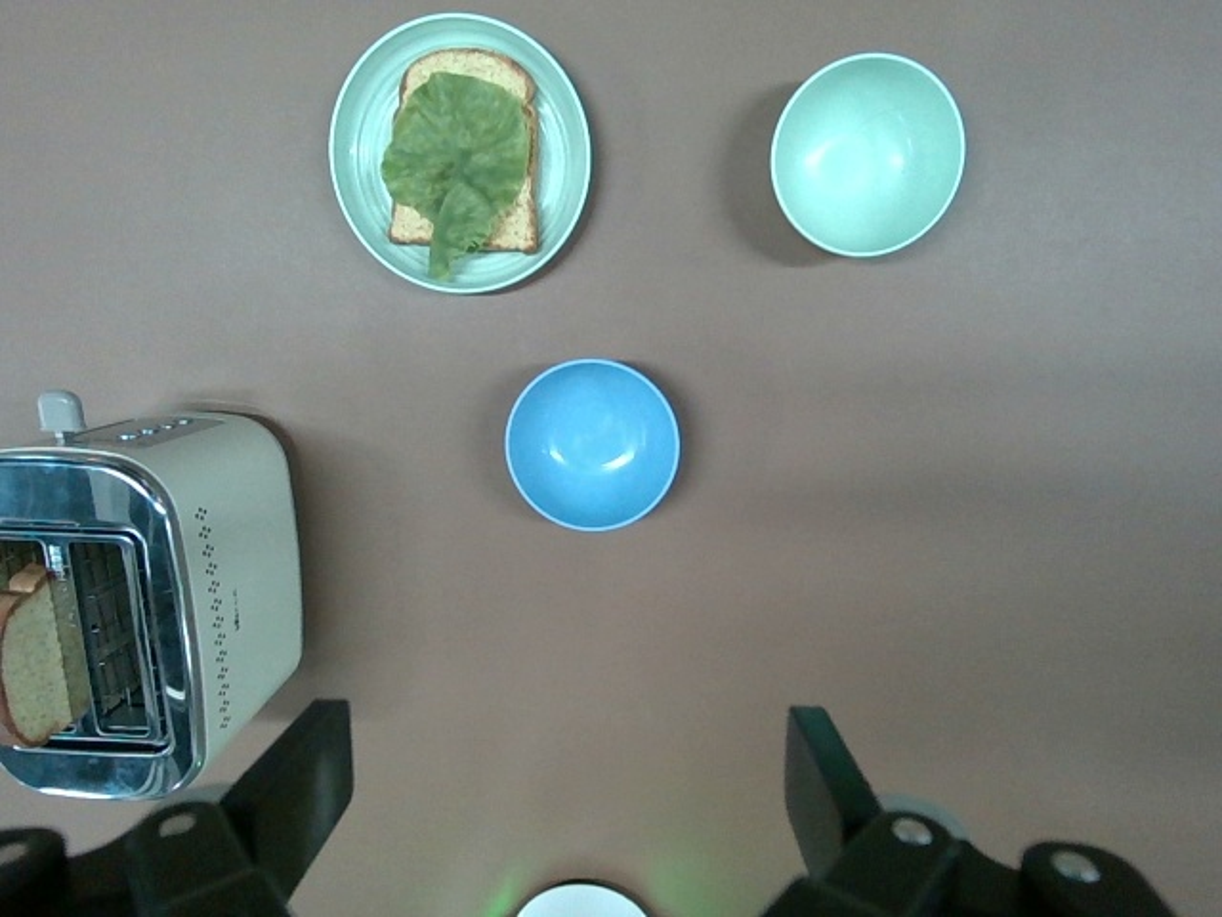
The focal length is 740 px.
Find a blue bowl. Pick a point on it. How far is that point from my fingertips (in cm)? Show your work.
Where the fingertips would meet: at (570, 746), depth ≈ 16.4 cm
Blue bowl: at (592, 444), depth ≈ 61.1 cm
Forward = object depth - fingertip depth = 61.1 - 16.4 = 44.7 cm
Right of the fingertips ≈ -1.0 cm
Down from the fingertips ≈ -8.1 cm
Total distance = √(forward² + right² + down²) = √(44.7² + (-1.0)² + (-8.1)²) = 45.4 cm
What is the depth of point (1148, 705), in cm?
65.8
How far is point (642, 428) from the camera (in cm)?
60.0
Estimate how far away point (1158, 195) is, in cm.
56.5
